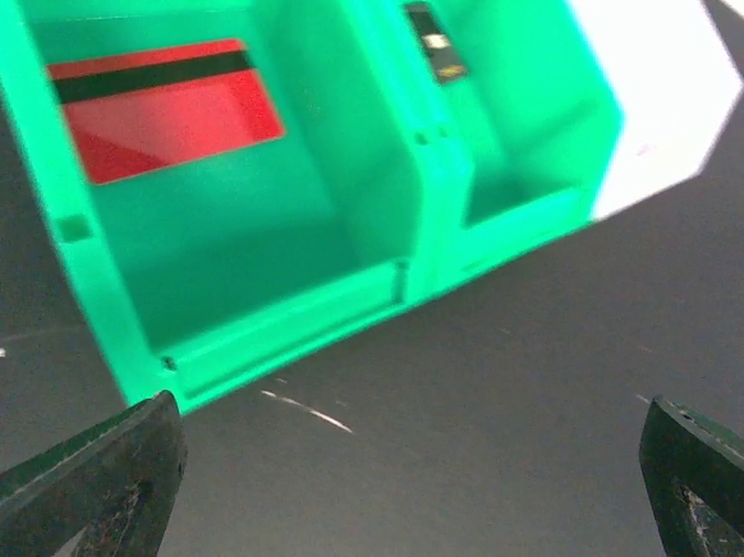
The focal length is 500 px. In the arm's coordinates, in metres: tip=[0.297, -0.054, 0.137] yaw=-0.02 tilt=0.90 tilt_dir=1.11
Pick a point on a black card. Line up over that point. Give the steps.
Black card: at (448, 64)
Where the gripper would land: (264, 427)
Offset right in the picture ≈ 0.085 m
Offset up in the picture ≈ 0.207 m
Picture right, in the arm's axes = (cos(yaw), sin(yaw)) = (cos(-0.02), sin(-0.02)) = (1.000, -0.020)
Picture up, in the arm's axes = (-sin(yaw), cos(yaw)) = (0.020, 1.000)
Move = offset right × picture right + offset up × picture up = 0.085 × (1.000, -0.020) + 0.207 × (0.020, 1.000) = (0.089, 0.205) m
Target = tip + move = (0.297, -0.054) + (0.089, 0.205) = (0.386, 0.151) m
Distance to move = √(0.089² + 0.205²) = 0.223 m
Lined up before moving (within 0.02 m)? 0.223 ≥ 0.02, so no
